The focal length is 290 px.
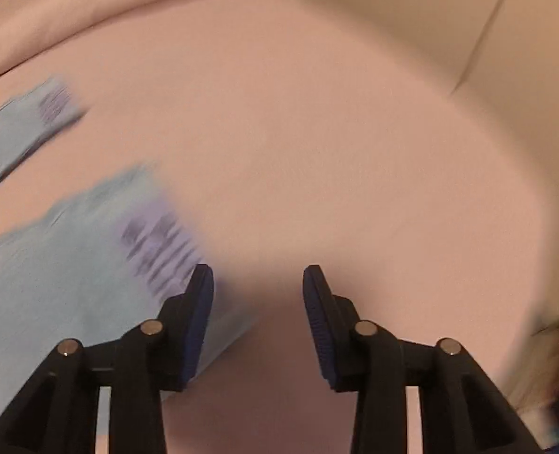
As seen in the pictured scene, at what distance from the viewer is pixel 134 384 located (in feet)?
0.180

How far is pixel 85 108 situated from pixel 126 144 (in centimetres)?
7.4

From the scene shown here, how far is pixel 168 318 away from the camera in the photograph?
8.4 centimetres

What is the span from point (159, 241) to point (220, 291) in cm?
4.4

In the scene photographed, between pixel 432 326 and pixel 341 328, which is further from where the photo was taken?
pixel 432 326

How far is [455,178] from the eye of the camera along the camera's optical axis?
193 mm

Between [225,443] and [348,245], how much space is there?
0.124 m

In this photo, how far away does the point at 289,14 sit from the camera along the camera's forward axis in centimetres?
29.9

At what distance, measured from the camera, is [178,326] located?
0.080 meters

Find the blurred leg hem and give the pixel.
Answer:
(160, 241)

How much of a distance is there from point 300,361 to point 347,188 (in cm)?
10.6

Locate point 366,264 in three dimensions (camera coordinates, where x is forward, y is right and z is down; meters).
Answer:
(0.156, 0.048, 0.022)

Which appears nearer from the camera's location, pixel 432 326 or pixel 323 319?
pixel 323 319

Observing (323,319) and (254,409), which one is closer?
(323,319)

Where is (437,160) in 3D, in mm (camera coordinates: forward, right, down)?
(199, 123, -48)

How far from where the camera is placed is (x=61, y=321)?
0.407 ft

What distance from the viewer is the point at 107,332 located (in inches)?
4.94

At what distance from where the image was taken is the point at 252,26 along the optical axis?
0.274 m
